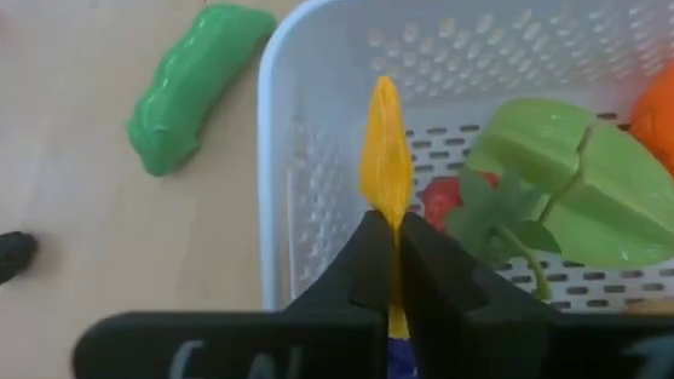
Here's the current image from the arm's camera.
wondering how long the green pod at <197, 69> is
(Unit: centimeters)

8 cm end to end.

